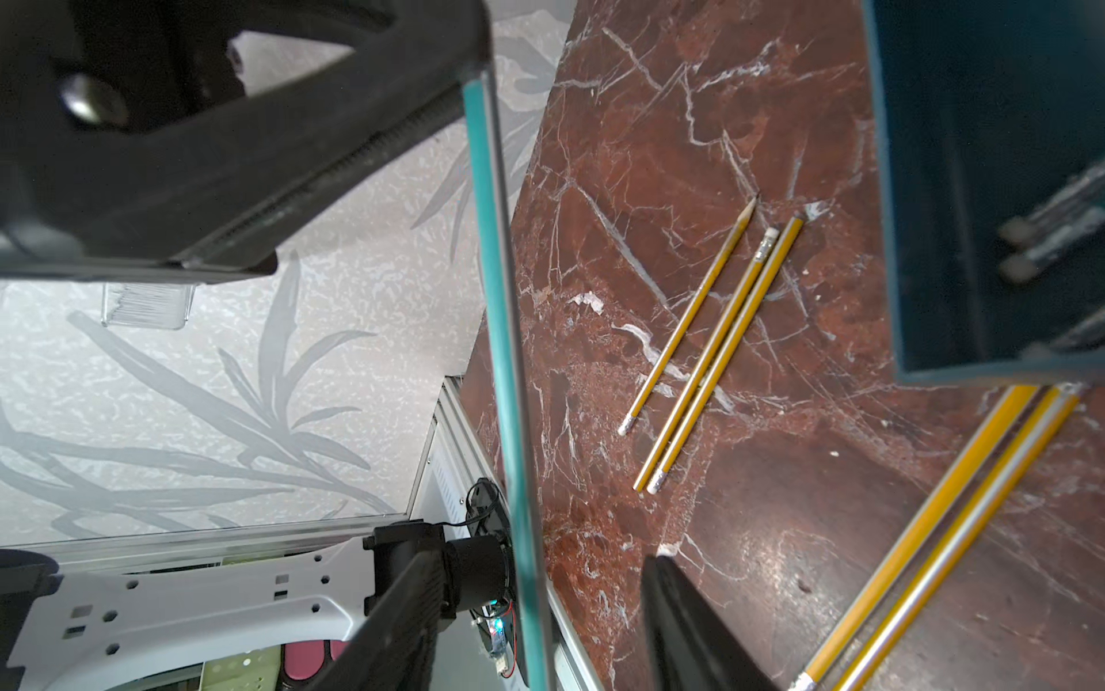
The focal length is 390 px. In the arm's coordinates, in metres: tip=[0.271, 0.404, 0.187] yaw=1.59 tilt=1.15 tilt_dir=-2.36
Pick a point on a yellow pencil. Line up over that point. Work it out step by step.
Yellow pencil: pixel (746, 214)
Going straight down, the gripper lands at: (849, 515)
Offset right in the image ≈ -0.026 m
Offset up in the image ≈ 0.165 m
Image right, in the arm's axes = (cos(yaw), sin(yaw)) = (cos(1.59), sin(1.59)) = (-0.019, 1.000)
Image up, in the arm's axes = (-sin(yaw), cos(yaw)) = (-1.000, -0.019)
Move = offset right × image right + offset up × image up = -0.026 × (-0.019, 1.000) + 0.165 × (-1.000, -0.019) = (-0.165, -0.029) m
Goal = tip + move = (0.271, 0.404) + (-0.165, -0.029) = (0.106, 0.375) m
Length of the move = √((-0.165)² + (-0.029)²) = 0.168 m
Lined up to begin with (within 0.02 m)? 0.168 ≥ 0.02, so no
